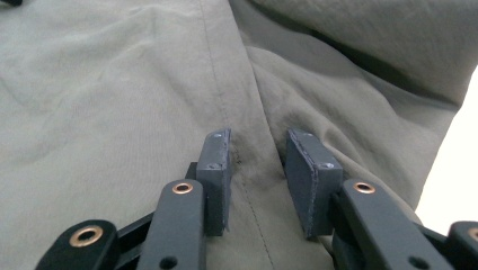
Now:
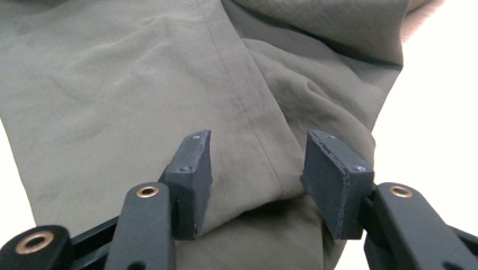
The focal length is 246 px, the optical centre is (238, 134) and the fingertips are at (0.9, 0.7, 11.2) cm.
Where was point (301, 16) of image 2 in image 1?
[335, 17]
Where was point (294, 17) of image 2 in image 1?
[324, 18]
